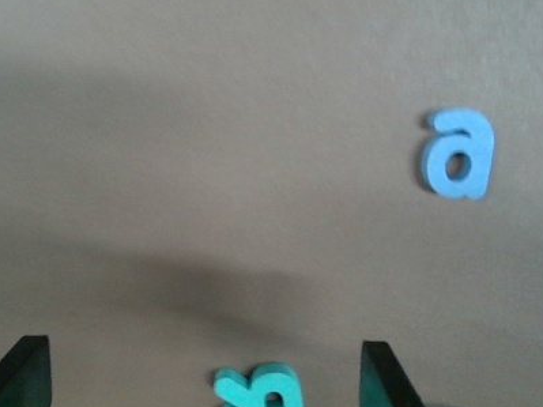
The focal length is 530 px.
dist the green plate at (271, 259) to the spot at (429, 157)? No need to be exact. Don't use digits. No green plate in view.
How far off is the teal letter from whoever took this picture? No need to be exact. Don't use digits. Nine inches.
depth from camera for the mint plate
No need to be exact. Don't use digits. Mint plate not found.
